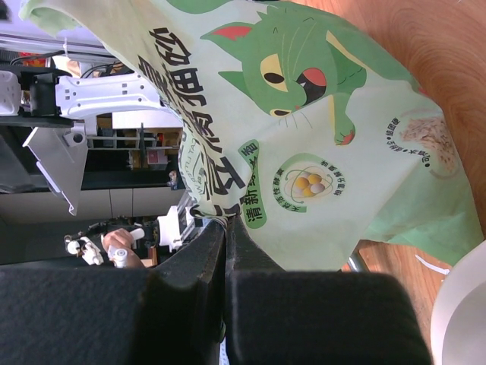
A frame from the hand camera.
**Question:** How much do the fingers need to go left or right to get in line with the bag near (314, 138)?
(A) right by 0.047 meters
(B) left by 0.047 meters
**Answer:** A

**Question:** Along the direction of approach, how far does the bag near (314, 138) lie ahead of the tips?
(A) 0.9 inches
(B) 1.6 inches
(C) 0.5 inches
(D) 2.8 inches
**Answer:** B

